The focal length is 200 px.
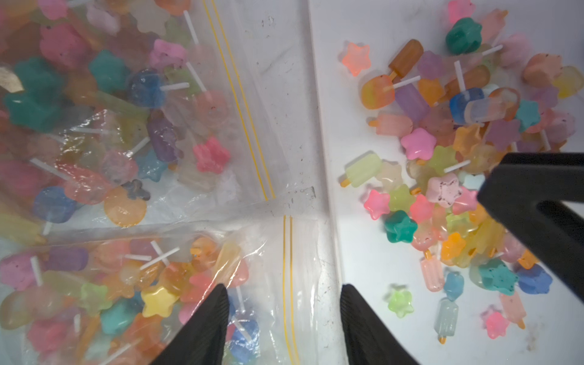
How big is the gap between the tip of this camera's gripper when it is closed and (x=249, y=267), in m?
0.07

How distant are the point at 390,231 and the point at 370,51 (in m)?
0.13

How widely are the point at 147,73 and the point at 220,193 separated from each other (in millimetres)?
84

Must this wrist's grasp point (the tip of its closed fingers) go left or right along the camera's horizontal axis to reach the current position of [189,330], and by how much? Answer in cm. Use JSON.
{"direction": "left", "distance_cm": 3.2}

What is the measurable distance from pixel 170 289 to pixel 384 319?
16.8cm

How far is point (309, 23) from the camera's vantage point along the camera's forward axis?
5.88 inches

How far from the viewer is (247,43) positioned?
0.15 m

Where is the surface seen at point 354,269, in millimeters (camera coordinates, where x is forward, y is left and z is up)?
(165, -54, -68)

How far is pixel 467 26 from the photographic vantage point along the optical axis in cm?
14.5

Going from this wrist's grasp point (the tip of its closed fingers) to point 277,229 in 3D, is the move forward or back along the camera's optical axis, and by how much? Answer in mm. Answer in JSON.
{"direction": "forward", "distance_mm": 64}

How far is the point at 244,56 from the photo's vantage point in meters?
0.15

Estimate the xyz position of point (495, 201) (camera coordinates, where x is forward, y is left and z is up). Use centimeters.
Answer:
(7.6, -7.7, -0.7)

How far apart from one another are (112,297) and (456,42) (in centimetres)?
29.4

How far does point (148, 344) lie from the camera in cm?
14.0

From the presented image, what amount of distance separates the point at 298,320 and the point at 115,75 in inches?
8.15

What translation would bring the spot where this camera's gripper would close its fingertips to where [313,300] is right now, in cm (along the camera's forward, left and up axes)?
(7.1, -2.1, -4.1)

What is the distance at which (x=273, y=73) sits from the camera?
15.0cm

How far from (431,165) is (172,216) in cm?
19.3

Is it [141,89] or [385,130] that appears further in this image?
[385,130]

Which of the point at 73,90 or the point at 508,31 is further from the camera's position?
the point at 508,31

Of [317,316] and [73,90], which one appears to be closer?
[73,90]

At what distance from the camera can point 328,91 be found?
152 mm

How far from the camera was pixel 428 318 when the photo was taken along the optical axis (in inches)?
6.86

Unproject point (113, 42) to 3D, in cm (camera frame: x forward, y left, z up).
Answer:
(12.4, 10.5, 7.8)

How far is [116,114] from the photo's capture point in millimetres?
131
